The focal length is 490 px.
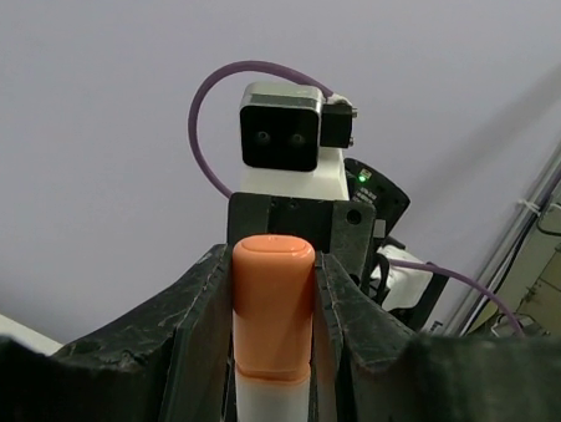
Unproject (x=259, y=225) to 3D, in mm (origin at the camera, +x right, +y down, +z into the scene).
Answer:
(-10, 7, 239)

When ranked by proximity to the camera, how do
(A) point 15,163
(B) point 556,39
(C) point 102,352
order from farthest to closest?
1. (A) point 15,163
2. (B) point 556,39
3. (C) point 102,352

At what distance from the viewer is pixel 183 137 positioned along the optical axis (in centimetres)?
75.0

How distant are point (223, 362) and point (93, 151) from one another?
0.706 meters

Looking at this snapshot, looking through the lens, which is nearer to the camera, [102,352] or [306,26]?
[102,352]

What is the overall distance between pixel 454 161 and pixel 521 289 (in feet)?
10.562

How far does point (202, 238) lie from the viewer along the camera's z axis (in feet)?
2.562

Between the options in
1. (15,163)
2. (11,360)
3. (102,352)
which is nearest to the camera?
(11,360)

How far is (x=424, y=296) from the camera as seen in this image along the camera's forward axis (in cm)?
58.0

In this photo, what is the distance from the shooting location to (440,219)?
769mm

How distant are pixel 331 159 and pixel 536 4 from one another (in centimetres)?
62.4

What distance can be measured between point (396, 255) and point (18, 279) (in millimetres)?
613

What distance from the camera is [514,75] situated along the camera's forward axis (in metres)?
0.724

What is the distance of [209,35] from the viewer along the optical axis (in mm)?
720

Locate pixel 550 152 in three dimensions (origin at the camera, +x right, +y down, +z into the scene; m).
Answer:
(0.421, -0.091, 0.746)

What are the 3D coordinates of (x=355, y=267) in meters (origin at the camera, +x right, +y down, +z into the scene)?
(0.035, 0.026, 0.227)

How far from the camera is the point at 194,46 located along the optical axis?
72.3 cm

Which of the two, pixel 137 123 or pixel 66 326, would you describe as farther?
pixel 66 326

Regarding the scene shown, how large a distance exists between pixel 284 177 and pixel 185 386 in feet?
0.630

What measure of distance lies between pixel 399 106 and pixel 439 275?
0.284 meters

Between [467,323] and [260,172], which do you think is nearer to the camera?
[260,172]

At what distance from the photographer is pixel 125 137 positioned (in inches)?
29.59

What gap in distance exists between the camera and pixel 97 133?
75.1 cm
